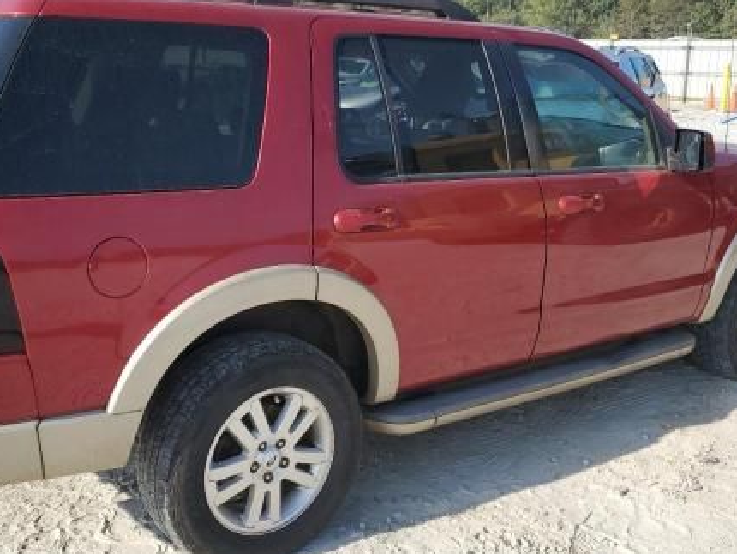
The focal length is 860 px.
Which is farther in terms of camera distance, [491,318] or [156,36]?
[491,318]

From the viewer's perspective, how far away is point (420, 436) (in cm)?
416

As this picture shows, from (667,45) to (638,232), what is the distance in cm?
3311

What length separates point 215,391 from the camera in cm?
276

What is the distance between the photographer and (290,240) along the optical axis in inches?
113

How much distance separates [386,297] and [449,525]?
94 centimetres

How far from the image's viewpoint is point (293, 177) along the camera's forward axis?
9.45ft

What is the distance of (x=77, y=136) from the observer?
252 centimetres

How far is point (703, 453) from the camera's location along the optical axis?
4.06 m

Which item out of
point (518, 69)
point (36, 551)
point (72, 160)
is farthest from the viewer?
point (518, 69)

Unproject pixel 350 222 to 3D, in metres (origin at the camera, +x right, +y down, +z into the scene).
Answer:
(-0.06, -0.19, 2.99)

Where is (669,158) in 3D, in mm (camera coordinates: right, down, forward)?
(1407, -556, 4094)

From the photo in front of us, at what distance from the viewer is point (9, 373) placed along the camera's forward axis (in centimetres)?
244

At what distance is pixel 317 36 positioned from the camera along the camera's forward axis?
9.93 ft

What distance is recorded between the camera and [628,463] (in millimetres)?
3929

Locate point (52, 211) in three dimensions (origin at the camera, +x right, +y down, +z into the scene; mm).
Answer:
(-913, -188, 2426)

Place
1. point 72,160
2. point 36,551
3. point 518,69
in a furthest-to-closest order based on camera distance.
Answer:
point 518,69, point 36,551, point 72,160

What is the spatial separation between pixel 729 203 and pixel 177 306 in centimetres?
306

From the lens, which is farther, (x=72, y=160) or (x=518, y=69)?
(x=518, y=69)

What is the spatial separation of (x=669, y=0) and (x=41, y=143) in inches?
2749

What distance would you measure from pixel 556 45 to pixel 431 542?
2204 mm

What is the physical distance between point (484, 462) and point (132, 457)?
64.9 inches

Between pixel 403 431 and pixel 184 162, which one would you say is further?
pixel 403 431
